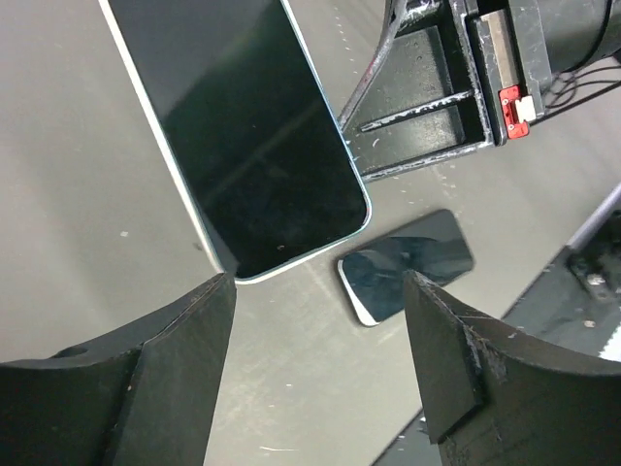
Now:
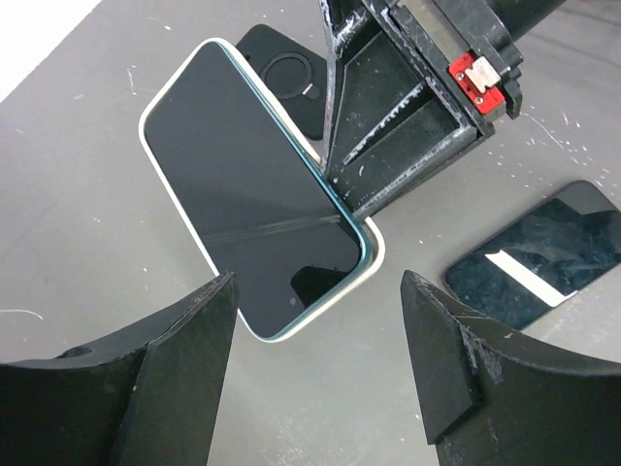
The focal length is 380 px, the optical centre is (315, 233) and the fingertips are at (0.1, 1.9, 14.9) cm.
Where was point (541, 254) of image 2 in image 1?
[412, 261]
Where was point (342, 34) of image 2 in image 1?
[413, 12]
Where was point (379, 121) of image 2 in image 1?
[415, 107]
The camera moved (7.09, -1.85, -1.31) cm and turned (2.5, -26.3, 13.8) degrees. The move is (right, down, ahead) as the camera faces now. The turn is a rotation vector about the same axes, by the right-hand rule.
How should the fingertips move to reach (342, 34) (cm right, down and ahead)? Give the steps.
In image 1: (413, 12)
Lens distortion: small
With the camera's turn undone = (413, 12) rotated by (-2.5, 26.3, -13.8) degrees = (559, -56)
Parallax in x = 559 - 342 = 217 px
Pixels from centre = 559 - 315 = 244 px
Depth = (focal length * move right - pixels from centre * move ahead) / parallax = (380 * 7.09 - 244 * (-1.31)) / 217 = (2694.2 - (-319.64)) / 217 = 3013.84 / 217 = 13.9 cm
Right of the camera = (x - centre x) * depth / focal length = (342 - 315) * 13.9 / 380 = 1.0 cm
Down from the camera = (y - centre y) * depth / focal length = (34 - 233) * 13.9 / 380 = -7.3 cm
Offset = (right, down, depth) - fingertips = (1.0, -7.3, 13.9) - (0.1, 1.9, 14.9) = (0.9, -9.2, -1.0) cm
Would the fingertips close on that exact spot? no
